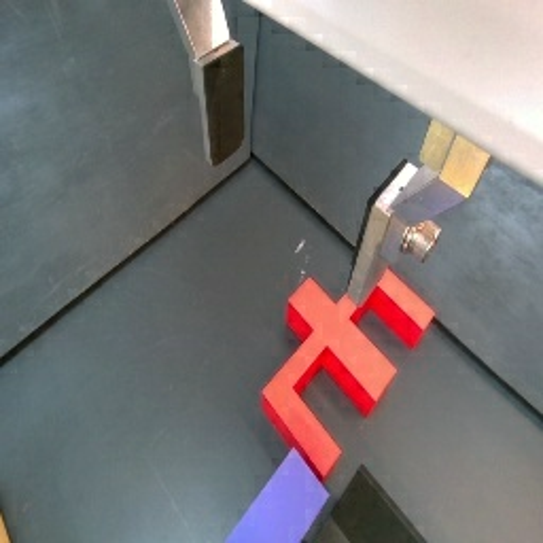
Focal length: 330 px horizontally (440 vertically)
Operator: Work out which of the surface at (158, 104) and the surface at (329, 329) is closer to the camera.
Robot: surface at (329, 329)
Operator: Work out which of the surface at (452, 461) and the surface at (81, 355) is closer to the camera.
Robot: surface at (452, 461)
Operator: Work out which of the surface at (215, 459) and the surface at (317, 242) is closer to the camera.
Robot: surface at (215, 459)
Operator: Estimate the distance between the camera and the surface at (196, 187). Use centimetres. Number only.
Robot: 40.3
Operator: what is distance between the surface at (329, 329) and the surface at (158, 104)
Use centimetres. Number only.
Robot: 25.9
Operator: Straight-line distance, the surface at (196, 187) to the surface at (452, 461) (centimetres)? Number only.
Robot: 33.5
